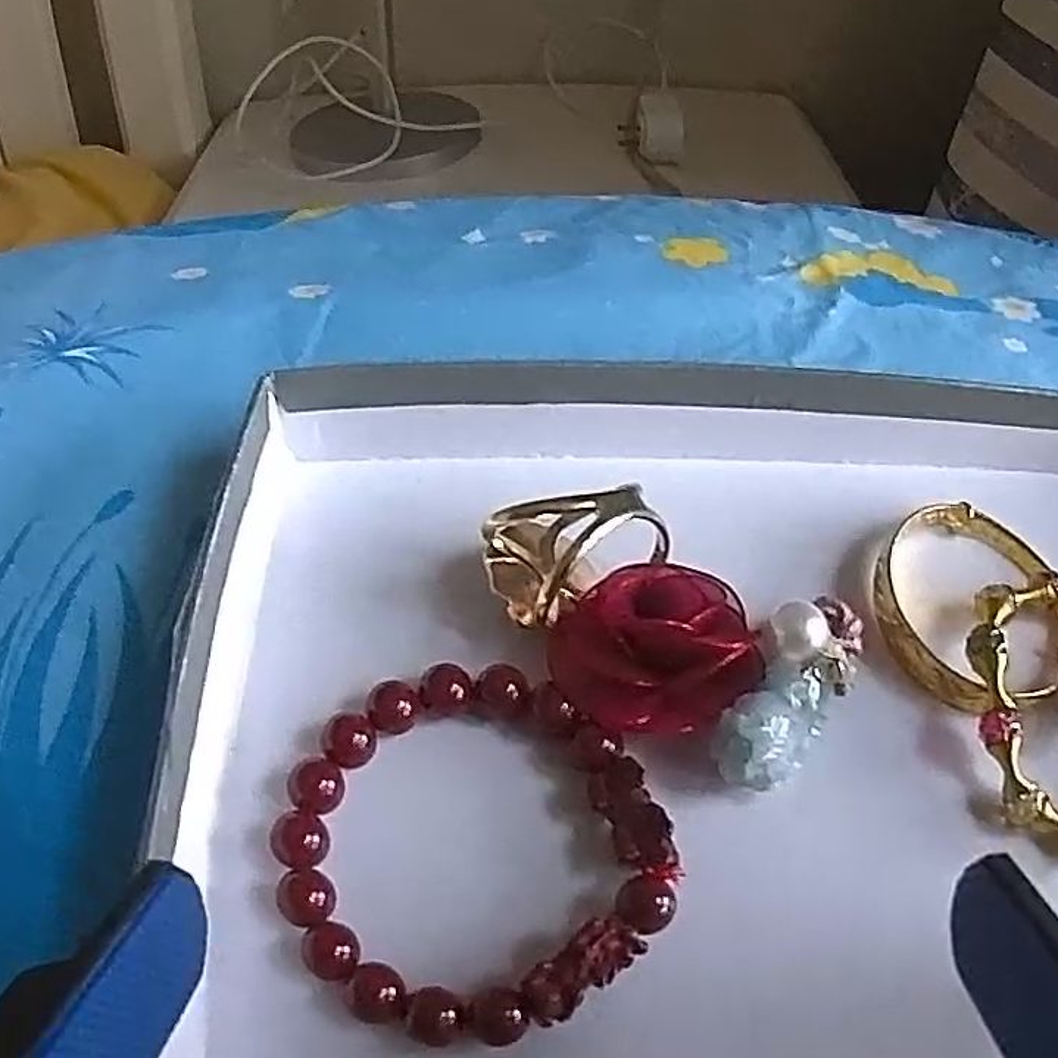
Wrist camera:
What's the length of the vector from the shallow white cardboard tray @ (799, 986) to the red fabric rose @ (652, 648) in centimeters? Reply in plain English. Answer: About 7.5 centimetres apart.
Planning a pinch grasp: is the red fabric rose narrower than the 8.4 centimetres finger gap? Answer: Yes.
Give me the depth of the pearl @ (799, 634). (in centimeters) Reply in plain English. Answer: That's 18.1 centimetres.
